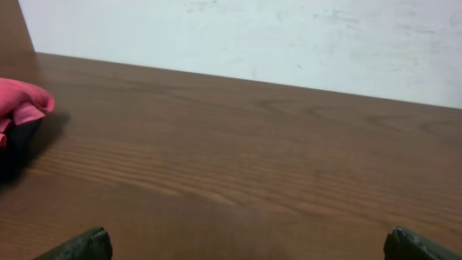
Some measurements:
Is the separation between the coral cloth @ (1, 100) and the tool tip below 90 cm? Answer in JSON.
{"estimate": true}

